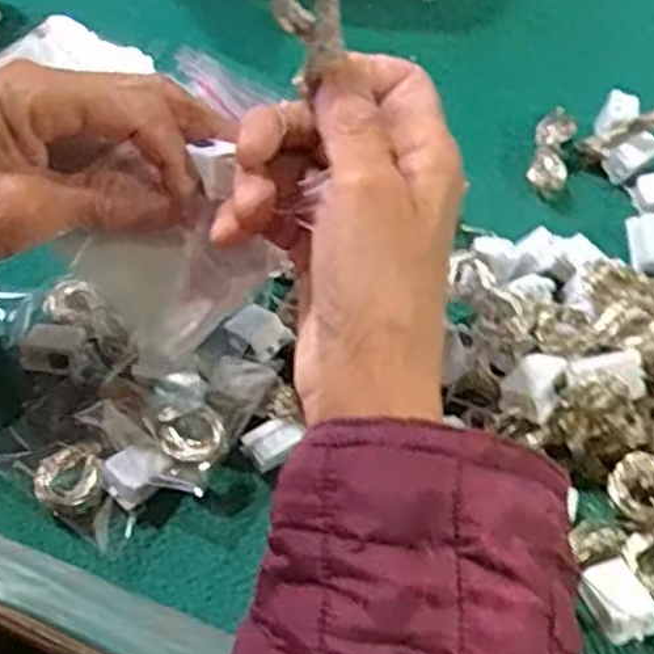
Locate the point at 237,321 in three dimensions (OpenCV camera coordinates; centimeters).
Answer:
(-4.0, -0.2, 37.4)

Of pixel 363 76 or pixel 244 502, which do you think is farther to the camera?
pixel 244 502

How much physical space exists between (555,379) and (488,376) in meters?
0.027

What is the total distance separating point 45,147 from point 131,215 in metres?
0.038

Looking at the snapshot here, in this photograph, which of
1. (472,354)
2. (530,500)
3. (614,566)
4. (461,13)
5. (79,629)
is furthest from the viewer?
(461,13)

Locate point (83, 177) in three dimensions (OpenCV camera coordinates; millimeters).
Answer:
(-87, -53, 301)

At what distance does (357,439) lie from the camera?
25.1 cm

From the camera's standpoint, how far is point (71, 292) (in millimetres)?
373

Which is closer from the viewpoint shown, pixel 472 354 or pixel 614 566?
pixel 614 566

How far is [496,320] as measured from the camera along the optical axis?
0.366 meters

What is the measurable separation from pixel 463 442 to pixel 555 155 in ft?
0.843

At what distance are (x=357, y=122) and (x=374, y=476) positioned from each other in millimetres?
115

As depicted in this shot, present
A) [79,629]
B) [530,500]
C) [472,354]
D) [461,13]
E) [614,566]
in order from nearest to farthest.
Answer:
[530,500] < [79,629] < [614,566] < [472,354] < [461,13]

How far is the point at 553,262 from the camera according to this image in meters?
0.406

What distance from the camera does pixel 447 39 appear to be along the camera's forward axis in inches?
20.70

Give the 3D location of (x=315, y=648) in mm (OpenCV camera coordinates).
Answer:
(-4, 92, 243)

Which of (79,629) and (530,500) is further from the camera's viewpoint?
(79,629)

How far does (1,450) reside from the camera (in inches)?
12.96

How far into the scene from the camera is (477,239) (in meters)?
0.410

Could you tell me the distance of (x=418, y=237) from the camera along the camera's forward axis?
0.267 metres

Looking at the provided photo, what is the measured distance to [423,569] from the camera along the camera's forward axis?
24.0 centimetres

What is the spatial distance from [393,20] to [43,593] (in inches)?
14.77

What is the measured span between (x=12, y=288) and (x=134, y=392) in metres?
0.083
